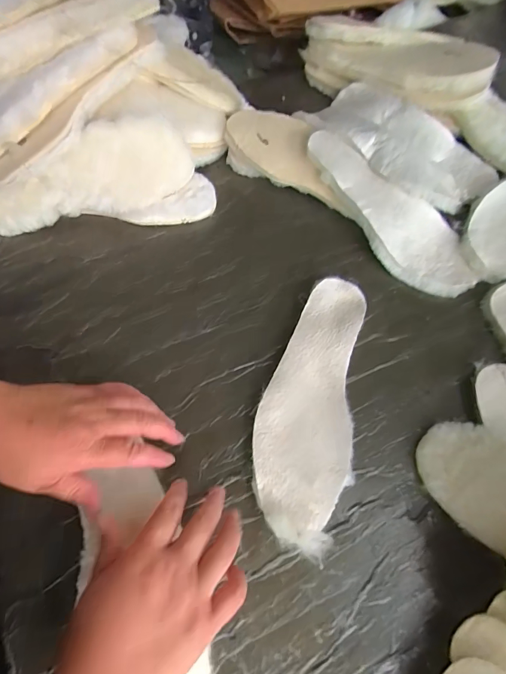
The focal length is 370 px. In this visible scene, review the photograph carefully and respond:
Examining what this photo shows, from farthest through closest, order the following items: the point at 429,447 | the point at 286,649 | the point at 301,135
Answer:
the point at 301,135
the point at 429,447
the point at 286,649

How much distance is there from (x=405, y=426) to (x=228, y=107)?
476 mm

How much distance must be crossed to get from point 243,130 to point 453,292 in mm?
346

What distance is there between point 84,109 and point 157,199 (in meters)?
0.124

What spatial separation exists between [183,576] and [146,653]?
44mm

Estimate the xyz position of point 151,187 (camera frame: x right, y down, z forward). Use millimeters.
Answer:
(-131, -192, 476)

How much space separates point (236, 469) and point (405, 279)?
30.1 cm

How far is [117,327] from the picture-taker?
1.419 ft

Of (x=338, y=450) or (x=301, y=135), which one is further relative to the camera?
(x=301, y=135)

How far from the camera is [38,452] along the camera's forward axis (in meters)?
0.273

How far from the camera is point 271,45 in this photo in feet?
2.158

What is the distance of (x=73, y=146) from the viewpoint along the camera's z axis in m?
0.434

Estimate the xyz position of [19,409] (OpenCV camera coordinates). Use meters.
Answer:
(-0.181, 0.056, 0.287)

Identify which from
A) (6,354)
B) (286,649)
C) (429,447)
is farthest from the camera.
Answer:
(6,354)

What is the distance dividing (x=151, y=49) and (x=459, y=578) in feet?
2.155

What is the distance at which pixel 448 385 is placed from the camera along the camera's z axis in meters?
0.406

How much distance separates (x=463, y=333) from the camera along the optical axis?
0.435 metres

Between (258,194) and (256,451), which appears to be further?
(258,194)

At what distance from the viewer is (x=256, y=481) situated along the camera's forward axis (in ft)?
1.140

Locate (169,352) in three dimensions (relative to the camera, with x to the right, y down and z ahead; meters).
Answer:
(-0.095, 0.017, 0.420)

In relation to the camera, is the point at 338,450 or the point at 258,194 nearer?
the point at 338,450

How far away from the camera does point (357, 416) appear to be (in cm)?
39.2

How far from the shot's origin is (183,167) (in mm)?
475
